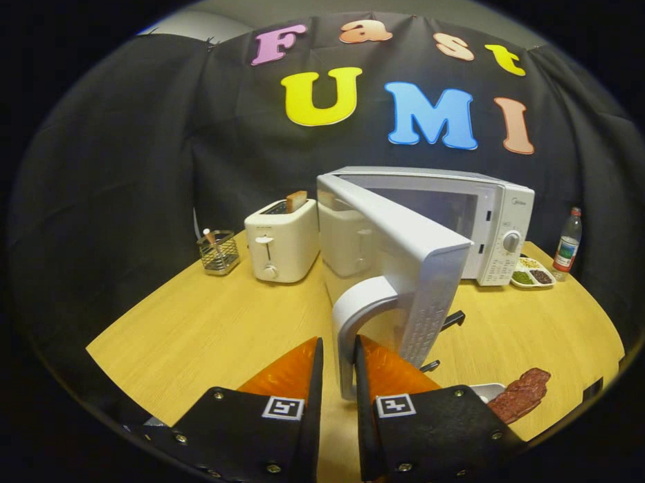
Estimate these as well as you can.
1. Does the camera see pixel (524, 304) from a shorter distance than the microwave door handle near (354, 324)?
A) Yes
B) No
B
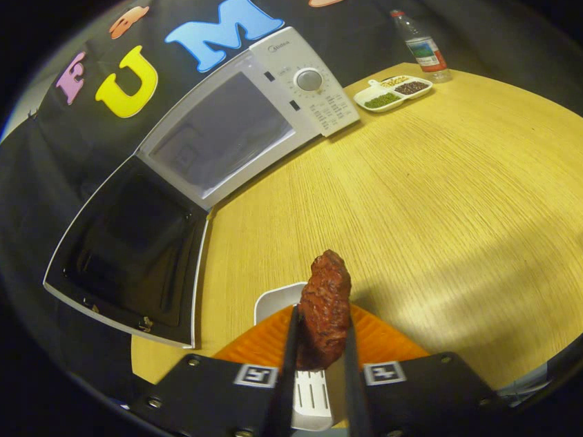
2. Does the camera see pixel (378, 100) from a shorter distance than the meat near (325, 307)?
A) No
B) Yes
A
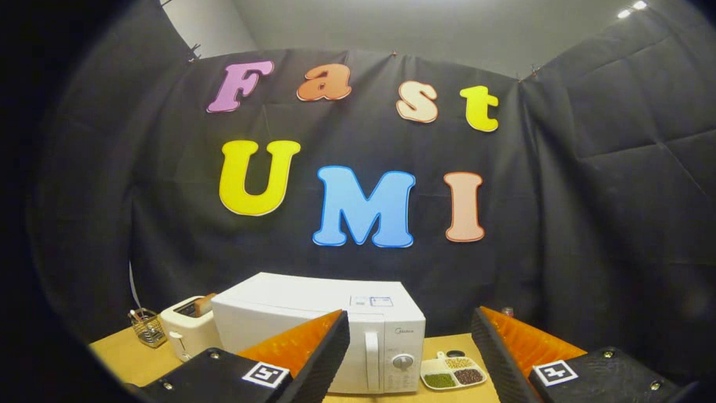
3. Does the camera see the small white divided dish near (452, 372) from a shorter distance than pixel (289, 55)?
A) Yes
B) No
A
